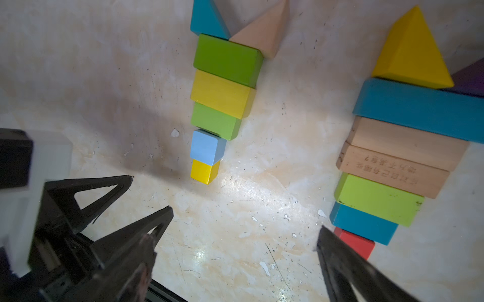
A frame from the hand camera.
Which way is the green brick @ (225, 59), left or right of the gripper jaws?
I'd say left.

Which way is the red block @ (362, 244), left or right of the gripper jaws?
I'd say right.

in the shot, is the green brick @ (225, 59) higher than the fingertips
Yes.

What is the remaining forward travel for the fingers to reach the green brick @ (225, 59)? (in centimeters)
I'd say 11.5cm.

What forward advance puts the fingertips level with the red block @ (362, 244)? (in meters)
0.047m from the fingertips.

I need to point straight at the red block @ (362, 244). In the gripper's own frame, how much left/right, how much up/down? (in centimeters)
You'd move 12.4cm right and 6.9cm down.

